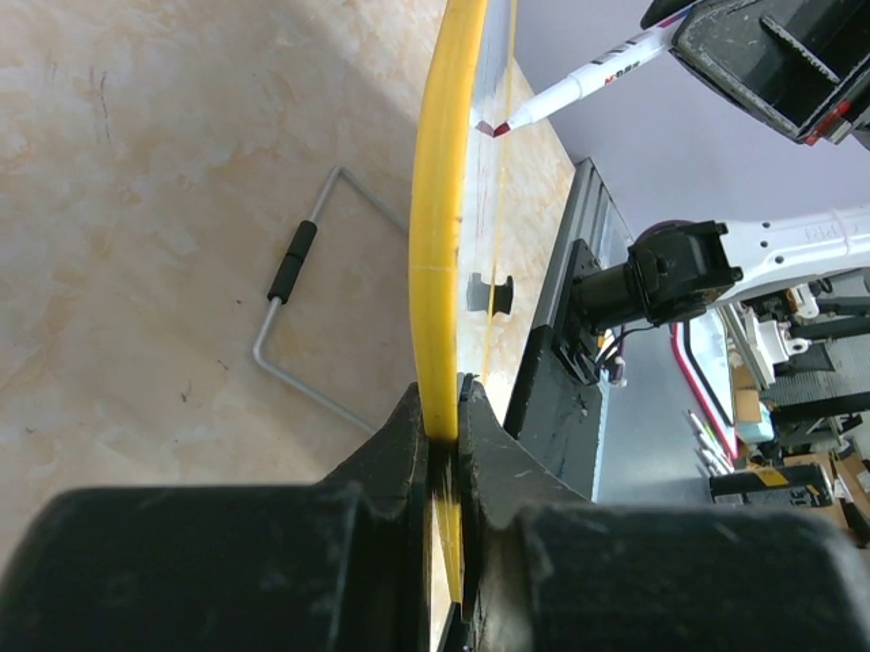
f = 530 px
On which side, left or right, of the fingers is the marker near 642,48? right
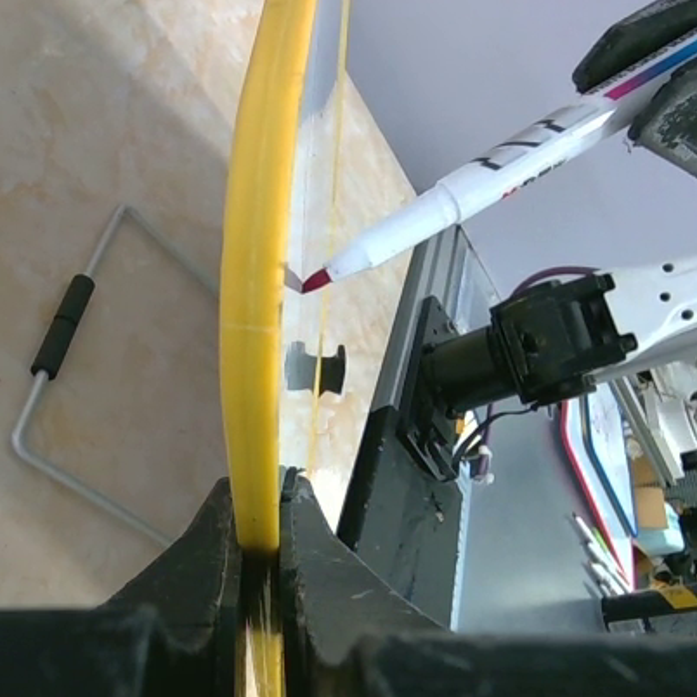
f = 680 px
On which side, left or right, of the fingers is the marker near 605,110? right
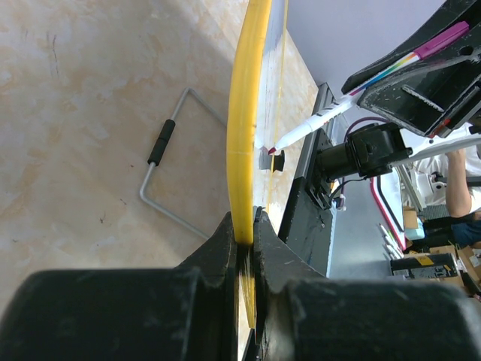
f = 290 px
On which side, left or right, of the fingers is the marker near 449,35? right
